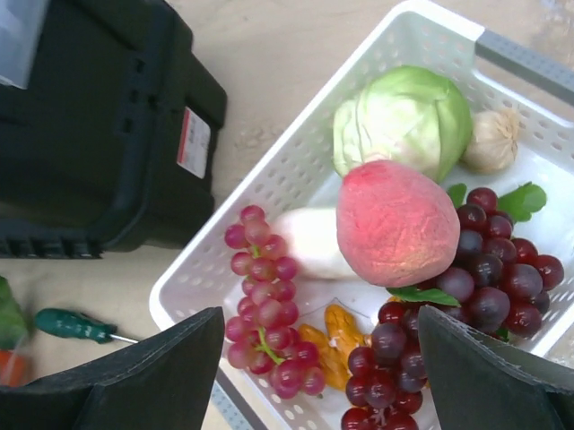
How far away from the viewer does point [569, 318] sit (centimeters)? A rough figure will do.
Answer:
Somewhere near 18 cm.
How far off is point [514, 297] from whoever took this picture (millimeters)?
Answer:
201 mm or so.
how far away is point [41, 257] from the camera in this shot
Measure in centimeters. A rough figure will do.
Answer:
About 31 cm from the camera.
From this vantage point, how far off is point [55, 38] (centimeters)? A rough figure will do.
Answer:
Somewhere near 24 cm.
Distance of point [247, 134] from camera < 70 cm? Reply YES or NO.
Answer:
YES
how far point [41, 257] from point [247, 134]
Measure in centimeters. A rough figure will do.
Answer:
Around 20 cm.
